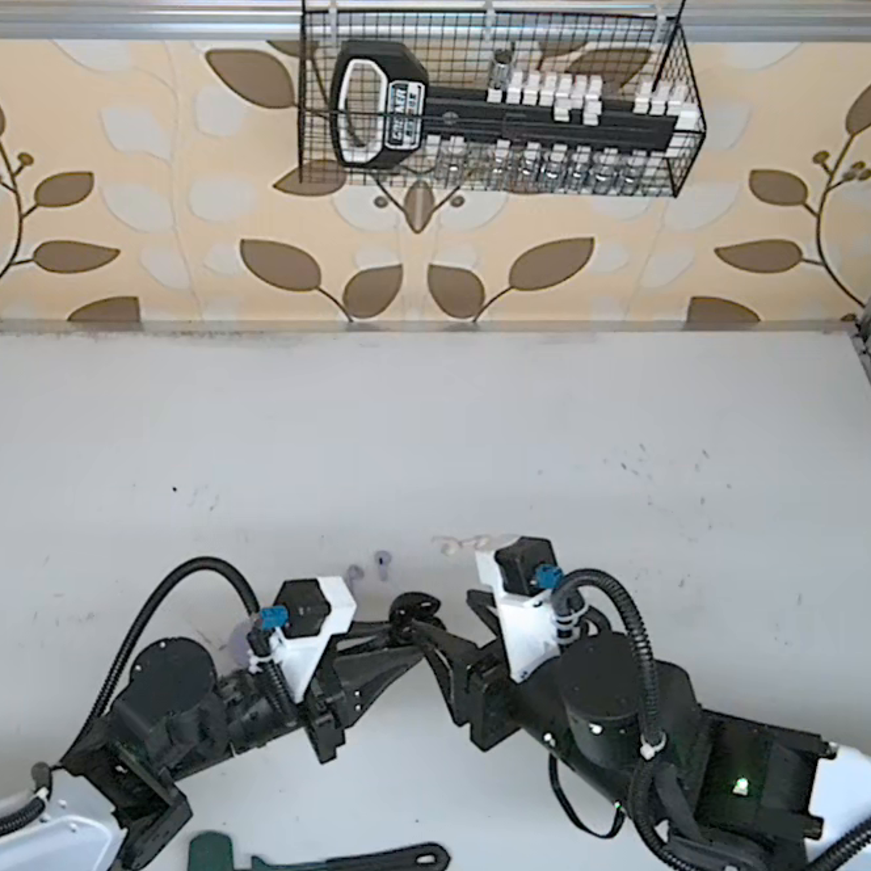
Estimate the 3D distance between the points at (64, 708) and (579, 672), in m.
0.361
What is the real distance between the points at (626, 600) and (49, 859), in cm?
36.1
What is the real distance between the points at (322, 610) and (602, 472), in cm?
53.7
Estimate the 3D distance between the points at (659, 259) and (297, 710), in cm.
75.7
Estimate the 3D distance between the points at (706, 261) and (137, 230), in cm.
69.1
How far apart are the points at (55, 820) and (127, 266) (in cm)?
75.6
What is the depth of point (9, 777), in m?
0.607
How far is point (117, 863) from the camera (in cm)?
62.3
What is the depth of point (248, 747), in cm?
69.0
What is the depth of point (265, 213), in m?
1.127
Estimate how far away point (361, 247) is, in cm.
116.3
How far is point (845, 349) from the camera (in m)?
1.210
